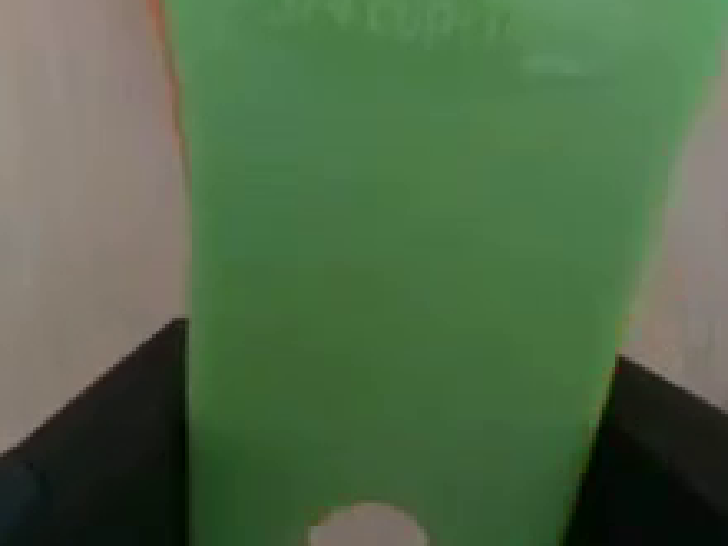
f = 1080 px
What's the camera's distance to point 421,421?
It's about 82 mm away.
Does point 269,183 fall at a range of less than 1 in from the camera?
no
